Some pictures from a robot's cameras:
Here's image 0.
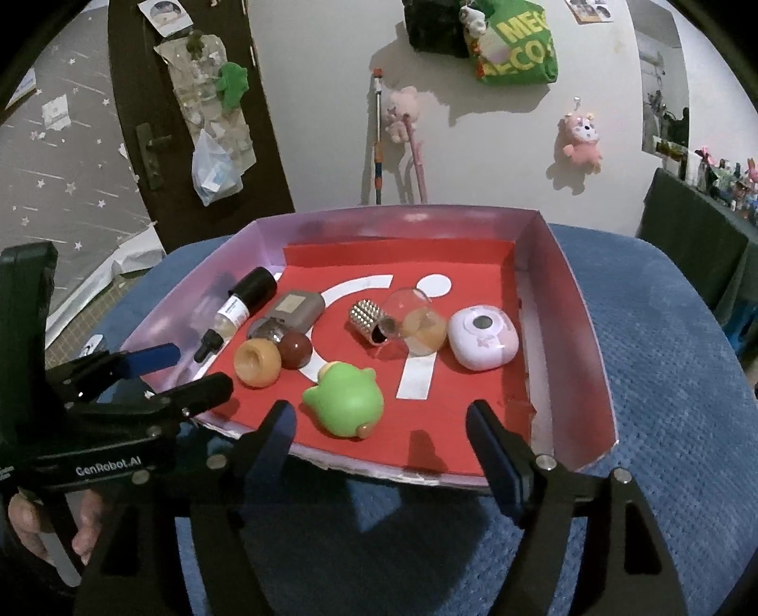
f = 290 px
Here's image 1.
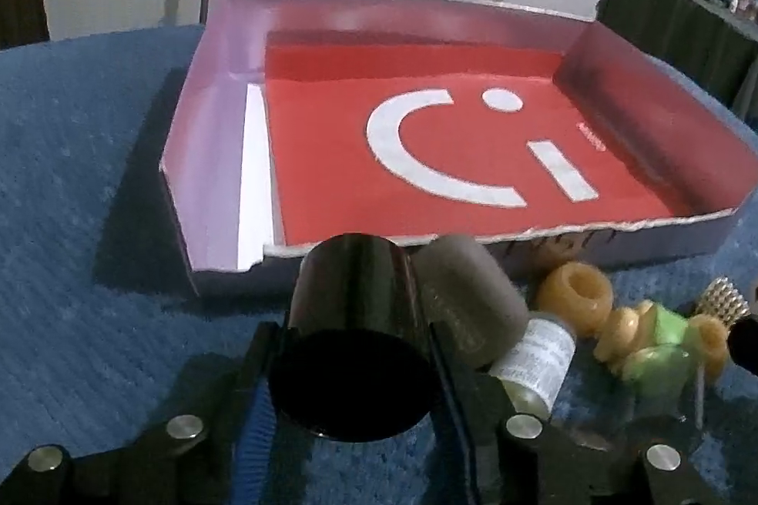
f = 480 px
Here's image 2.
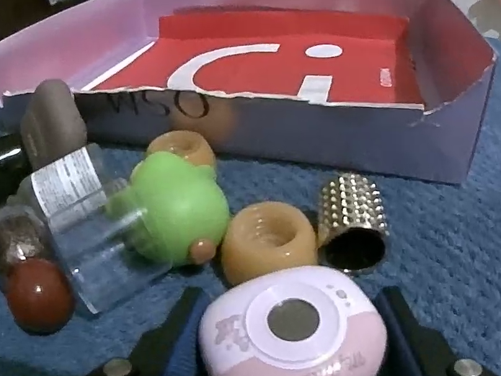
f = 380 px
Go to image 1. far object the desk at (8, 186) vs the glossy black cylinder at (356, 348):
The desk.
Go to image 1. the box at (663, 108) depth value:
286mm.
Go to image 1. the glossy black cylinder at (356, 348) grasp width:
32mm.
